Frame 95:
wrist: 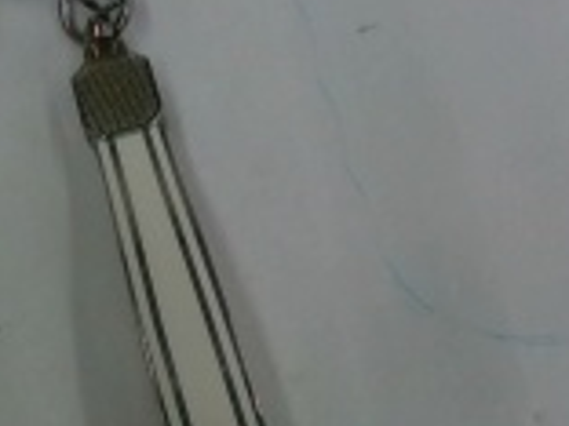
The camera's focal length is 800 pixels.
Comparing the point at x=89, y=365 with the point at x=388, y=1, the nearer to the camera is the point at x=89, y=365.
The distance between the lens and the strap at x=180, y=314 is 14.4 cm.
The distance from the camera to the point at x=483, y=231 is 16.1 cm.
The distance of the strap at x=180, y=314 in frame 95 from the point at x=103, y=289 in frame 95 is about 1.8 cm.
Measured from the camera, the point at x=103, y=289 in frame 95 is 15.2 cm away.
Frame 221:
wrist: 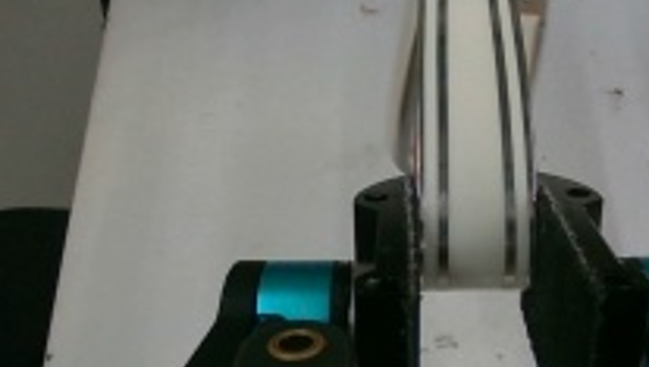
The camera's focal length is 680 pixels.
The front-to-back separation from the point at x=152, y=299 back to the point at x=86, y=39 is 83.7 cm.
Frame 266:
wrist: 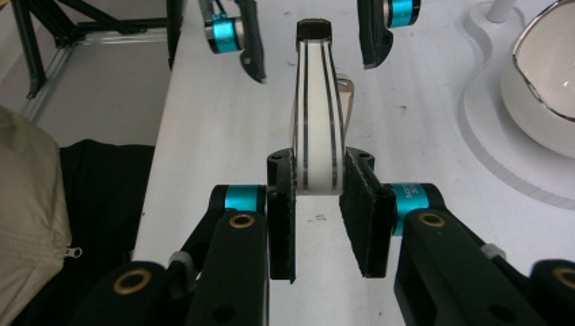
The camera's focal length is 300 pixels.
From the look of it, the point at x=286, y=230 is 7.4 cm from the camera.
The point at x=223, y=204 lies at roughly 7.9 cm from the camera.
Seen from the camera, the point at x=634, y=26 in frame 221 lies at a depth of 32.9 cm.
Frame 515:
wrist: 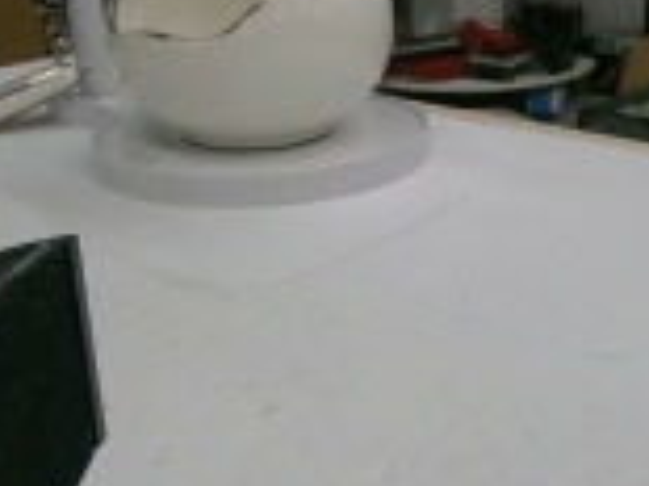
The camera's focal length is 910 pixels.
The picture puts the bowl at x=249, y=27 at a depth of 38.5 cm.
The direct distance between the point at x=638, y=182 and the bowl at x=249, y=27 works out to 18.6 cm.
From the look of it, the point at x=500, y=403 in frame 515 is 24.1 cm from the camera.
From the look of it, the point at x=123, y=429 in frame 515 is 24.4 cm from the camera.
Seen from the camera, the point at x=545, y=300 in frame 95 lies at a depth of 15.8 cm.
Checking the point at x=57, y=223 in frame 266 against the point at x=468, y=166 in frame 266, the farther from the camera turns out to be the point at x=57, y=223 in frame 266.
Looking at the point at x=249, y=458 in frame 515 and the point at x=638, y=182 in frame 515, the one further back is the point at x=638, y=182 in frame 515.
